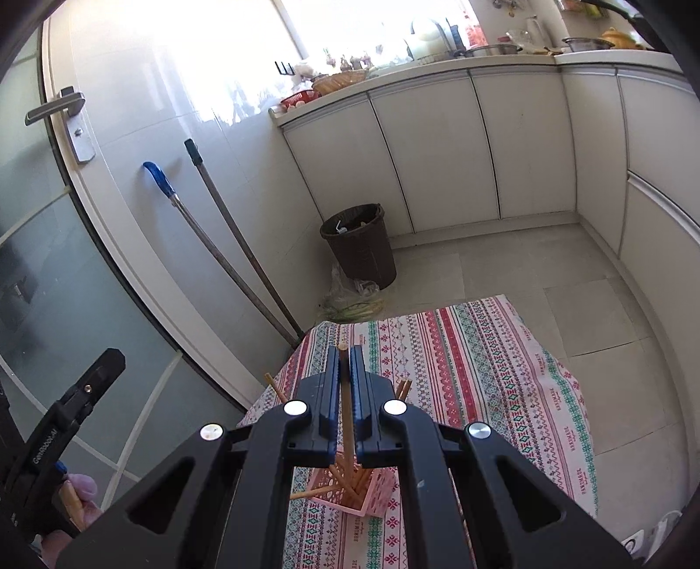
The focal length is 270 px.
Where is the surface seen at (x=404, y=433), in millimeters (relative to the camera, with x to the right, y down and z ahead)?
(17, 41, 68)

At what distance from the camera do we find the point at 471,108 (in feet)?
2.485

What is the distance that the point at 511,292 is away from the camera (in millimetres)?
816

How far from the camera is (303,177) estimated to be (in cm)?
113.1

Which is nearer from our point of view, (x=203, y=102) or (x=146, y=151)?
(x=146, y=151)

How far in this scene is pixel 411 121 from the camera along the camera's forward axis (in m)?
0.864

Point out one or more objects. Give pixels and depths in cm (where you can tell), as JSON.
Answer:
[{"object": "cloth", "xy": [481, 372], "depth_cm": 38.1}, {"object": "pink holder", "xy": [376, 495], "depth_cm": 24.0}, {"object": "single chopstick", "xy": [346, 420]}]

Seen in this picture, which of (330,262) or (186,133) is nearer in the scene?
(186,133)

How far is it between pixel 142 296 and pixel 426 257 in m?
1.076

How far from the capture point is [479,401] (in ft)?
1.129

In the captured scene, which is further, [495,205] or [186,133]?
[495,205]

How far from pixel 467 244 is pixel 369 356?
2.838 ft

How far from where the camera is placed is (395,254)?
126.3 cm

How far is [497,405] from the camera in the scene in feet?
1.075

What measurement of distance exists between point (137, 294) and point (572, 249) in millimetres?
1386

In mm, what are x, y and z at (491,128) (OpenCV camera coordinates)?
(560, -615, 782)

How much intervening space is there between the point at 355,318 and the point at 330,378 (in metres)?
0.913

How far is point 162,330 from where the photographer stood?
39.8 cm
